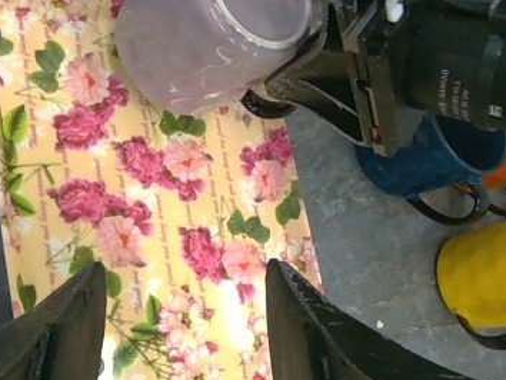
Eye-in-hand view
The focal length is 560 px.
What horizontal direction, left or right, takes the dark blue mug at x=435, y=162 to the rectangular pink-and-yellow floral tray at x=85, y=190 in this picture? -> Left.
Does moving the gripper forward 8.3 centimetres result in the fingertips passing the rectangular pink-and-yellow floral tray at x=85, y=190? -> No.
